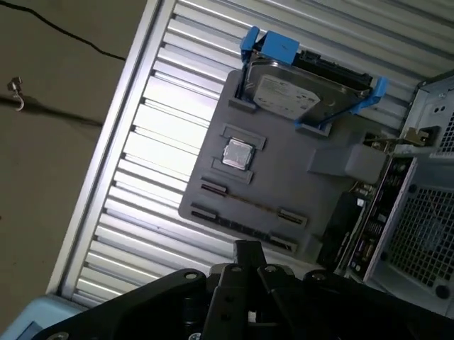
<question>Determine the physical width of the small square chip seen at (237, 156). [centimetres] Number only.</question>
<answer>3.6</answer>
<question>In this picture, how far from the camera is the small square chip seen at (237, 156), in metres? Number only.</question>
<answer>0.356</answer>
